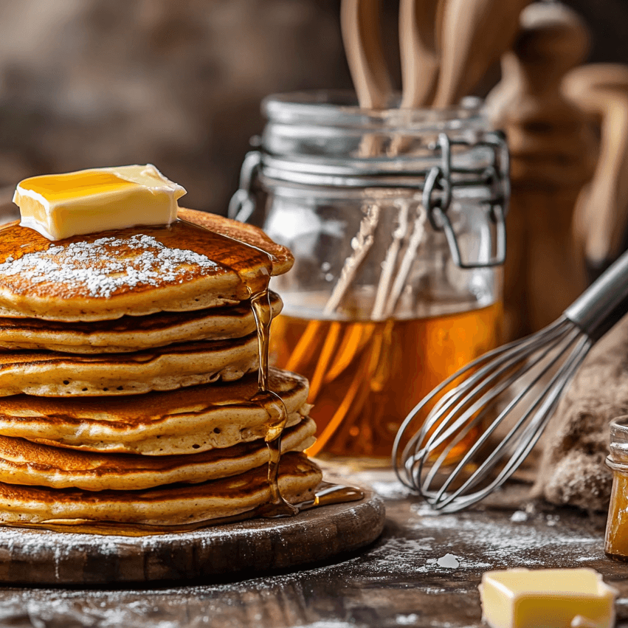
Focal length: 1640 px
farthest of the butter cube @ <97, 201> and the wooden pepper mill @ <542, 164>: The wooden pepper mill.
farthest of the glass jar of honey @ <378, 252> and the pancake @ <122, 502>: The glass jar of honey.
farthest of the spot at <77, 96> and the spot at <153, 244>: The spot at <77, 96>.
